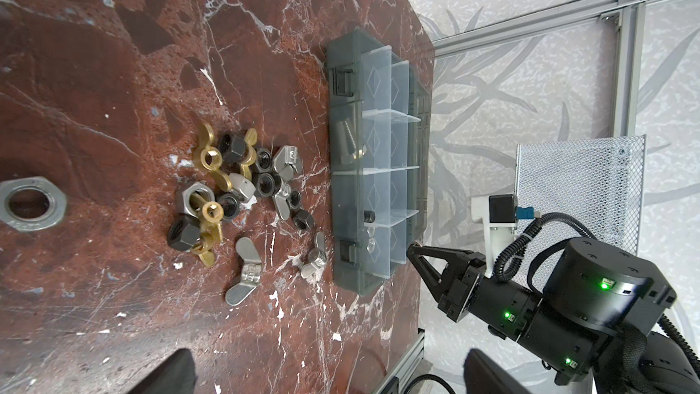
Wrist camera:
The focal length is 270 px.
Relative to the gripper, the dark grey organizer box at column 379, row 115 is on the right.
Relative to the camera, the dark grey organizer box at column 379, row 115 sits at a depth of 35.6 cm.
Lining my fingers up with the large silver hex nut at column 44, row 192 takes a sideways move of 14.5 cm to the left.
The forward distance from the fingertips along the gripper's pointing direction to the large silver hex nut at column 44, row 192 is 6.2 cm.
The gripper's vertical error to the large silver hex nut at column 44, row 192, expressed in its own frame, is 3.6 cm up.
